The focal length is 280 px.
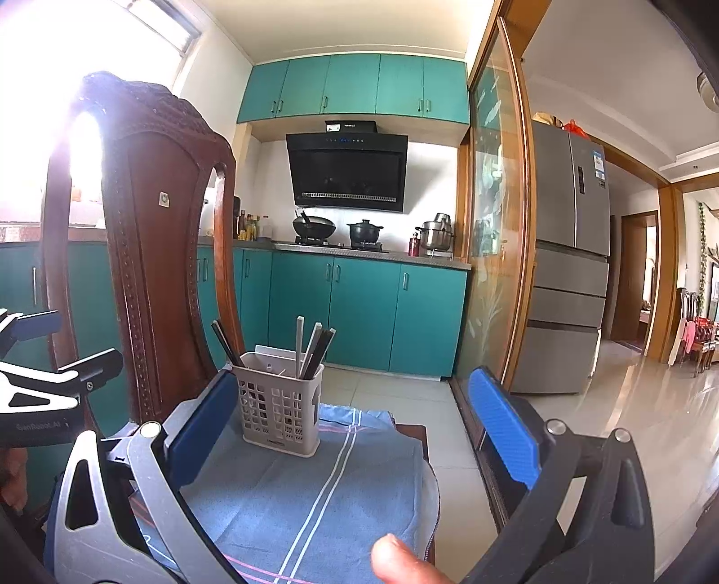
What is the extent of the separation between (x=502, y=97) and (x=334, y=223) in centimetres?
151.4

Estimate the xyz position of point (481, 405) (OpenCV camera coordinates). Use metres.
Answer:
(0.052, 0.047, 0.099)

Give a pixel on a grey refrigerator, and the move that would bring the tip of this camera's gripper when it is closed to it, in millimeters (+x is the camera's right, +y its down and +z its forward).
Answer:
(568,260), offset (1270, -219, 1161)

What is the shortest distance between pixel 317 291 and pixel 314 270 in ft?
0.44

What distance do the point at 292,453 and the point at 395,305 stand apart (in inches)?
51.91

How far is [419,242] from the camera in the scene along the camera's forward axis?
2004 millimetres

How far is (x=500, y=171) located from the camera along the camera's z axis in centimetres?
111.0

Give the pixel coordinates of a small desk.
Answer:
[415,433]

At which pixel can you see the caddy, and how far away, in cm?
[279, 406], 38.3 cm

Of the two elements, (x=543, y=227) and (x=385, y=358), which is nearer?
(x=543, y=227)

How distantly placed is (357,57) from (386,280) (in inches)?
68.43

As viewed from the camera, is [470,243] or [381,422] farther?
[470,243]

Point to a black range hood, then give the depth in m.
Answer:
(348, 173), 1.906 m

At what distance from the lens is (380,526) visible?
250 mm

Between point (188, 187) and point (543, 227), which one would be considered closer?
point (188, 187)

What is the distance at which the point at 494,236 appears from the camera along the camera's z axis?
4.001 ft

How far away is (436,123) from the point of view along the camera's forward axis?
1616 mm

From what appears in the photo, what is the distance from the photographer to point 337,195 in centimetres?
204.3

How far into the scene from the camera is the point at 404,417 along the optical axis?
124.7 cm

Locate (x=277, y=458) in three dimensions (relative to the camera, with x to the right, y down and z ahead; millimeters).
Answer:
(-127, 270, 376)

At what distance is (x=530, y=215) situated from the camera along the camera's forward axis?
840mm
